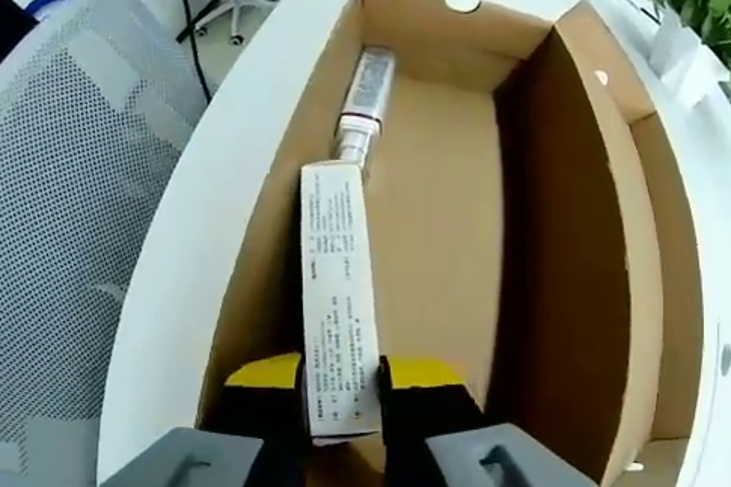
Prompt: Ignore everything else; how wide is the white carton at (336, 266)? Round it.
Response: 1 inch

